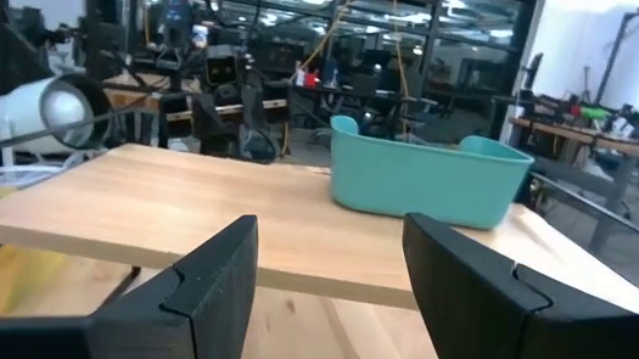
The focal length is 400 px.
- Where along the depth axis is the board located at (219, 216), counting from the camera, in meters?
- 0.270 meters
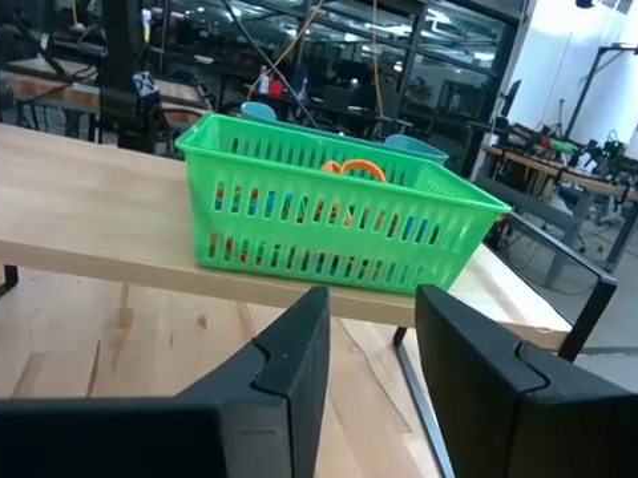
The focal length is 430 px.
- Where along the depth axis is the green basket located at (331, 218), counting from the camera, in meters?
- 0.197 meters
